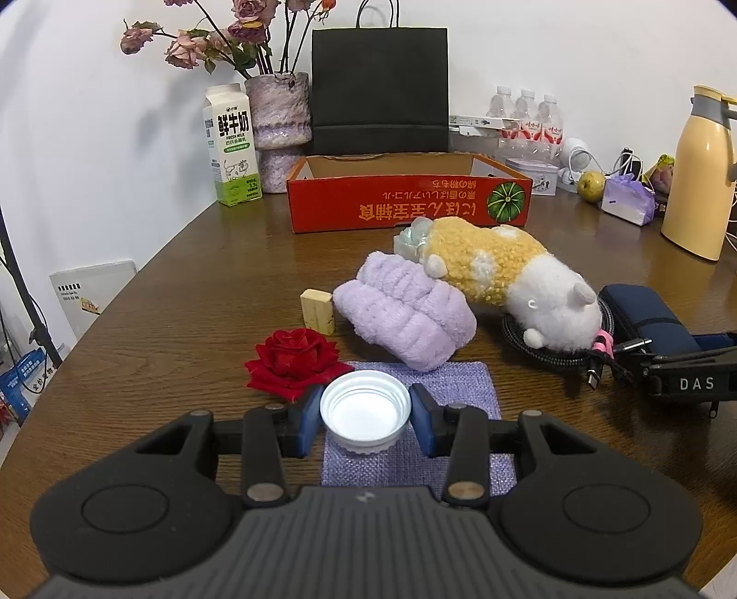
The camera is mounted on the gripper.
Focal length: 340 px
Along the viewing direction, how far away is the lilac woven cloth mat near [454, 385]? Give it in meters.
around 0.200 meters

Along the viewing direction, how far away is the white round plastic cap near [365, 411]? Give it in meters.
around 0.144 meters

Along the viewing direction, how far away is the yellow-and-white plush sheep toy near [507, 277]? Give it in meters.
around 0.210 meters

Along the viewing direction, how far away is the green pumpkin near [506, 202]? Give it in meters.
around 0.427 meters

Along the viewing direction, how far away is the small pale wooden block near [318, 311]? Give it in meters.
around 0.243 meters

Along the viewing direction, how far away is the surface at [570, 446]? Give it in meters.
around 0.076 meters

